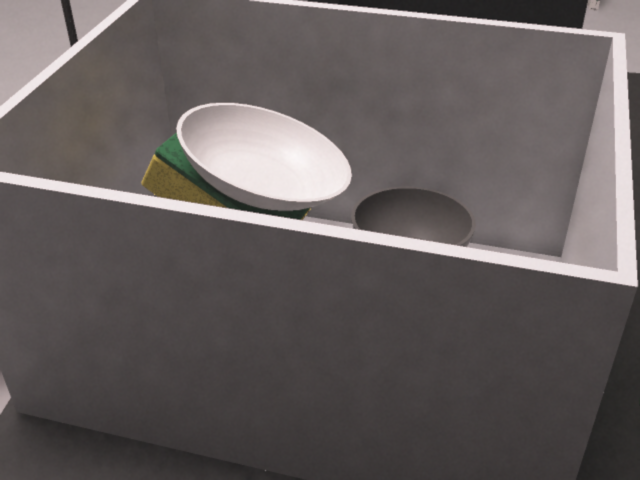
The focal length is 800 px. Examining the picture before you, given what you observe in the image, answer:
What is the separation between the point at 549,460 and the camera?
0.477 m

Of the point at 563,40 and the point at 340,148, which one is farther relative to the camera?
the point at 340,148

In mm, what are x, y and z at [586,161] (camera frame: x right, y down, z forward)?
(217, -64, 650)

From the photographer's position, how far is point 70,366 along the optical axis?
55.2 cm

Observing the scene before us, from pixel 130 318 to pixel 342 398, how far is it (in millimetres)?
142

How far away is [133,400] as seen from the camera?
55.6cm

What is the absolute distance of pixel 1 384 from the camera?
151.2 cm

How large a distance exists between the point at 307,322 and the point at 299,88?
30.5 centimetres

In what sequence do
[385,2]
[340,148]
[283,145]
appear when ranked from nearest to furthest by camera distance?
[283,145]
[340,148]
[385,2]

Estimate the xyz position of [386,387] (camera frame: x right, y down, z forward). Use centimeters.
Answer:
(4.0, 8.8, 47.7)

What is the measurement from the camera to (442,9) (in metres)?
0.749

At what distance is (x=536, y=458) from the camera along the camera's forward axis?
18.87 inches

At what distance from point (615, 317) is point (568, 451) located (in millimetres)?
109

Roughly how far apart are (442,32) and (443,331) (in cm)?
29.8

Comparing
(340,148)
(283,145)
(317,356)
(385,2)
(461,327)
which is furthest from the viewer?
(385,2)

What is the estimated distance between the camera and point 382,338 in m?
0.453

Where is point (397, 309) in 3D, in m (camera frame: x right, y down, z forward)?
(0.042, 0.038, 0.436)

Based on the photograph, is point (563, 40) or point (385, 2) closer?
point (563, 40)

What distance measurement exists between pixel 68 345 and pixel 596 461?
377 millimetres

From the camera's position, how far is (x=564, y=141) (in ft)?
2.194

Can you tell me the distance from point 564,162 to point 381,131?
16.0 cm

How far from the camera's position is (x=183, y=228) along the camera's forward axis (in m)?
0.443
